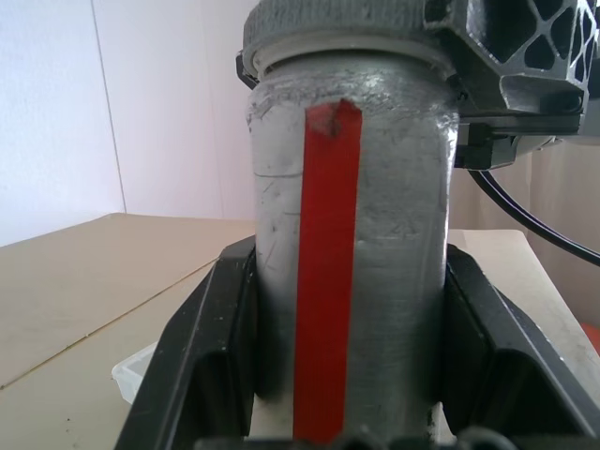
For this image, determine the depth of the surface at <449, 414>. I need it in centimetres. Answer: Close to 6.9 cm.
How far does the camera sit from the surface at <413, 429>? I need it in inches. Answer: I'd estimate 2.8 in.
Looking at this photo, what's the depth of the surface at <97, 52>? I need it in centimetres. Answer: That's 78.4 cm.
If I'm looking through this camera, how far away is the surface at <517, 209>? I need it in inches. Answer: It's about 7.2 in away.
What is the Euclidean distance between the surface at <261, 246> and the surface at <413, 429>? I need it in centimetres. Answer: They're about 4.7 cm apart.
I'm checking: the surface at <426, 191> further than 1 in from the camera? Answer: Yes.
